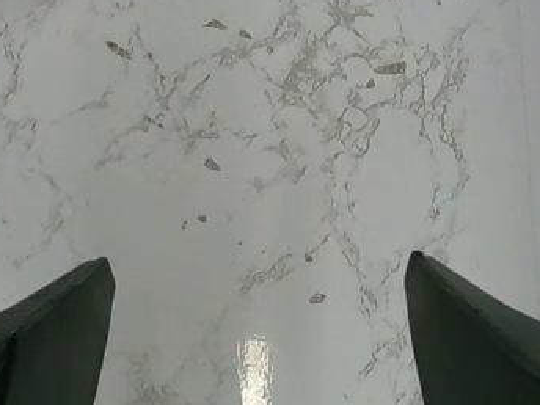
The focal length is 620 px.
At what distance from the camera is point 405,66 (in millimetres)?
431

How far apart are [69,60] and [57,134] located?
1.78 inches

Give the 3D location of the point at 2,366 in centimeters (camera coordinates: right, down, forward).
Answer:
(-3.8, 2.3, 8.6)

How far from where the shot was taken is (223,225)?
37.0cm

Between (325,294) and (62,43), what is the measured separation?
21.9cm

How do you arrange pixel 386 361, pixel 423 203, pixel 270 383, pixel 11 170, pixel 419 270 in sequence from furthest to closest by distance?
pixel 423 203
pixel 386 361
pixel 270 383
pixel 11 170
pixel 419 270

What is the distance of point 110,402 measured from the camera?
13.08 inches

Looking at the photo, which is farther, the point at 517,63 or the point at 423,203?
the point at 517,63

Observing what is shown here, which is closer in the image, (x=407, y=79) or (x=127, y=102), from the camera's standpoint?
(x=127, y=102)

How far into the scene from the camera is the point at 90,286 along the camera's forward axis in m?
0.129

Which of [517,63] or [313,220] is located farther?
[517,63]

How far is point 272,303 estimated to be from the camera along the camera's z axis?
371 millimetres

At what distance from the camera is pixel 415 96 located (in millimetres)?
429

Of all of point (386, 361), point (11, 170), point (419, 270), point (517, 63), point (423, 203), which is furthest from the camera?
point (517, 63)

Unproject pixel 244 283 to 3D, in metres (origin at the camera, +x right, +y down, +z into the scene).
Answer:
(-0.016, 0.048, 0.368)

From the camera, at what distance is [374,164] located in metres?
0.410

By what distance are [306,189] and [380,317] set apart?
0.094 meters

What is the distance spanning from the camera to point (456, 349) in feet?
0.363

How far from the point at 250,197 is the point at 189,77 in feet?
0.272

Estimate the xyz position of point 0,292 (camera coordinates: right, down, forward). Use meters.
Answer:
(-0.143, 0.048, 0.324)

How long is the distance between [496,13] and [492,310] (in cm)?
41.7

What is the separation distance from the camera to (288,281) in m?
0.377

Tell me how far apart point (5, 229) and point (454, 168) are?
0.292 meters
